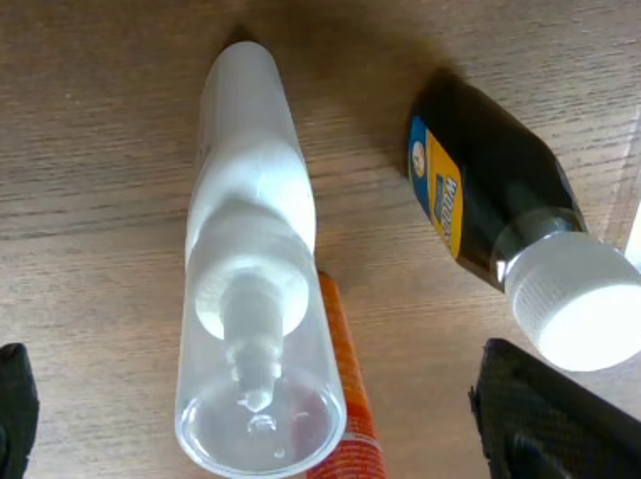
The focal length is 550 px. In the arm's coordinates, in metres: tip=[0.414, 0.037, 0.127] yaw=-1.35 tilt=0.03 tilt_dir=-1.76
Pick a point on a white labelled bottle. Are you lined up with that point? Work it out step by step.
White labelled bottle: at (261, 400)
Going straight down, the gripper lands at: (254, 370)
Error right in the picture ~ 0.002 m
Error up in the picture ~ -0.002 m
Picture right, in the arm's axes = (cos(yaw), sin(yaw)) = (cos(-1.35), sin(-1.35)) = (0.219, -0.976)
Picture up, in the arm's axes = (-sin(yaw), cos(yaw)) = (0.976, 0.219)
Move = error right * picture right + error up * picture up = 0.002 * (0.219, -0.976) + (-0.002) * (0.976, 0.219) = (-0.002, -0.002) m
Target = tip + move = (0.414, 0.037) + (-0.002, -0.002) = (0.412, 0.035) m
Distance to move = sqrt((-0.002)**2 + (-0.002)**2) = 0.003 m
Lined up (within 0.02 m)? 0.003 < 0.02, so yes
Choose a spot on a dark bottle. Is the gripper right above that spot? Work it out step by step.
Dark bottle: at (492, 190)
Going straight down, the gripper lands at: (254, 370)
Error right in the picture ~ 0.071 m
Error up in the picture ~ 0.000 m
Picture right, in the arm's axes = (cos(yaw), sin(yaw)) = (cos(-1.35), sin(-1.35)) = (0.219, -0.976)
Picture up, in the arm's axes = (-sin(yaw), cos(yaw)) = (0.976, 0.219)
Move = error right * picture right + error up * picture up = 0.071 * (0.219, -0.976) + 0.000 * (0.976, 0.219) = (0.016, -0.069) m
Target = tip + move = (0.414, 0.037) + (0.016, -0.069) = (0.430, -0.032) m
Distance to move = sqrt(0.016**2 + (-0.069)**2) = 0.071 m
Lined up (within 0.02 m)? 0.071 >= 0.02, so no
